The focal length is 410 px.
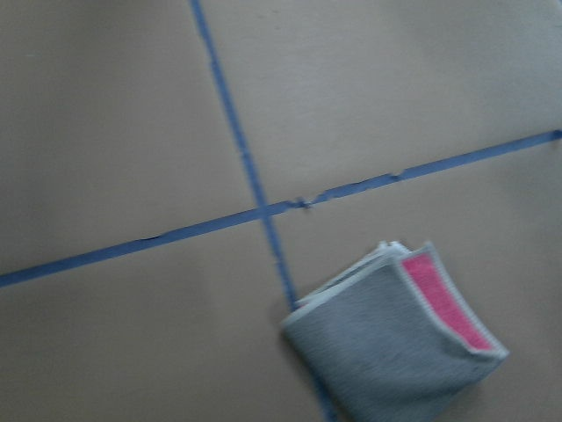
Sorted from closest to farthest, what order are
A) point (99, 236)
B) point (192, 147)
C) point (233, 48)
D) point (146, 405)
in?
point (146, 405) < point (99, 236) < point (192, 147) < point (233, 48)

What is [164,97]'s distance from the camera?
0.39 m

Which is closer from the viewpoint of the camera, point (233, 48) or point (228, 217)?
point (228, 217)

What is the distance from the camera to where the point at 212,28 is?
1.367 ft

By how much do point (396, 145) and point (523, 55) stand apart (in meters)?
0.18

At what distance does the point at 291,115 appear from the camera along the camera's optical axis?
393mm

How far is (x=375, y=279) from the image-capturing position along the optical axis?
1.144 feet

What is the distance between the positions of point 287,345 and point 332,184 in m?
0.15

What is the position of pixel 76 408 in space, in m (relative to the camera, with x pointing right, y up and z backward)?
(-0.157, -0.150, -0.312)

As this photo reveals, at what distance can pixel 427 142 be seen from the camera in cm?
39.1

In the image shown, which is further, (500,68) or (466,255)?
(500,68)

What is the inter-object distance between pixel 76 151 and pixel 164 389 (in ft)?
0.73

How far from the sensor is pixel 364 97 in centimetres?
40.2

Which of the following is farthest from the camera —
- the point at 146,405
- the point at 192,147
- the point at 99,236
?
the point at 192,147

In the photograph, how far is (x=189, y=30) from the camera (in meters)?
0.41

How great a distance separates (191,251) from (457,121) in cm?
28.2

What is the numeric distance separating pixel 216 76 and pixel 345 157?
0.15 m

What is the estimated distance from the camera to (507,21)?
1.435ft

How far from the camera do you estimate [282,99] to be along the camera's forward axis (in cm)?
39.7

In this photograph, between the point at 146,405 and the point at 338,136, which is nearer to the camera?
the point at 146,405

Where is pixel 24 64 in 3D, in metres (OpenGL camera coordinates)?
(-0.250, 0.144, -0.394)

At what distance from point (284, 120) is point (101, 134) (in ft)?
0.56

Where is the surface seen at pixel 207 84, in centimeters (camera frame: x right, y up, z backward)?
(-7.2, 12.5, -39.8)
